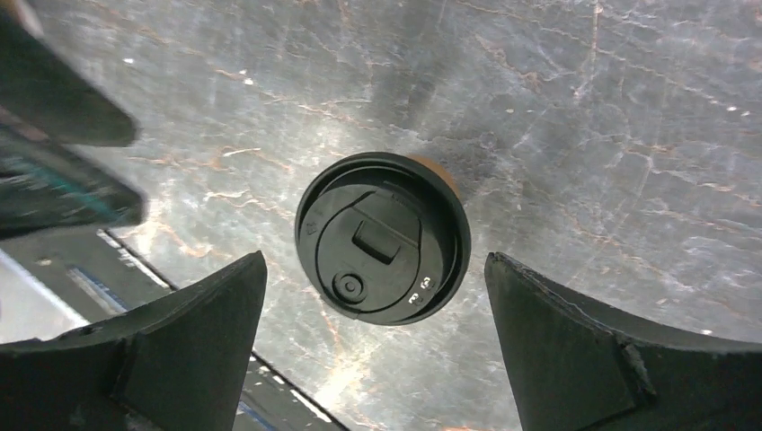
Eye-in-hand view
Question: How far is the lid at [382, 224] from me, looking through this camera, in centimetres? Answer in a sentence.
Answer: The distance between the lens and the lid at [382, 224] is 17 cm.

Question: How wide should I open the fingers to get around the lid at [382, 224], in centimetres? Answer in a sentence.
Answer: The true width of the lid at [382, 224] is 8 cm.

